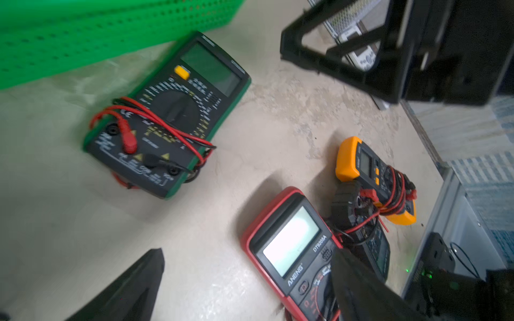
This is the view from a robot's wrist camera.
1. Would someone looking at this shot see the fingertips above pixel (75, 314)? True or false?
True
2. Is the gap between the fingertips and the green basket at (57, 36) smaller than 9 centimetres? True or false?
False
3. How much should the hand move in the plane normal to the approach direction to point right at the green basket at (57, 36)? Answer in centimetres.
left by 13.7; up by 10.2
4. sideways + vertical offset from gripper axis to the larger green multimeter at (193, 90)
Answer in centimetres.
left by 5.6; up by 6.0
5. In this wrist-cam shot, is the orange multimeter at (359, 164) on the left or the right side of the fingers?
right
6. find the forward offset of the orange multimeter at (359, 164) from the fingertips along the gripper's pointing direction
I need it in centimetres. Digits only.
15.3
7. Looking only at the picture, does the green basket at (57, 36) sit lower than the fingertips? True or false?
False
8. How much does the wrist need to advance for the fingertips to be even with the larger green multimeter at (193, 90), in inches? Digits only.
5.1
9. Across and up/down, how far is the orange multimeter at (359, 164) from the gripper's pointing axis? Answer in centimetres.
right by 15.3; down by 3.3
